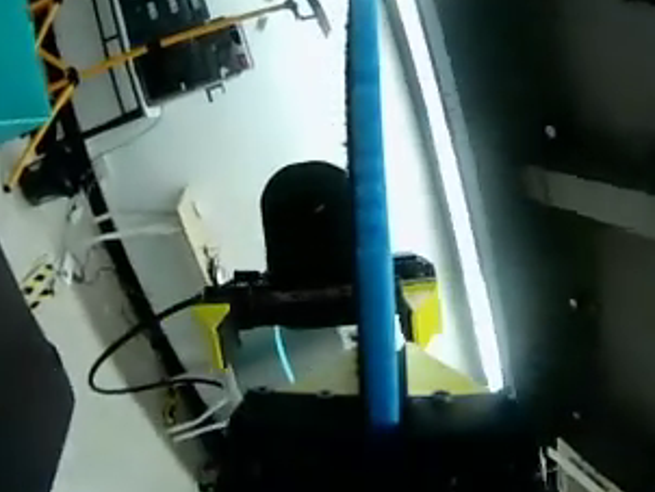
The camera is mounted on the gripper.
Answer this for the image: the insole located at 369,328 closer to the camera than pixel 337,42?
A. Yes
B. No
A
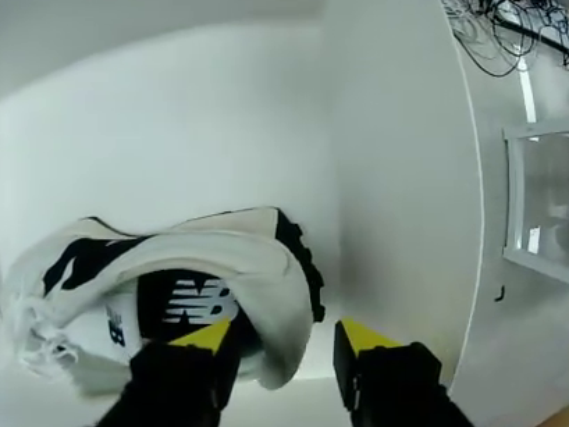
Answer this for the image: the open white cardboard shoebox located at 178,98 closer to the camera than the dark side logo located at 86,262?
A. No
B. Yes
A
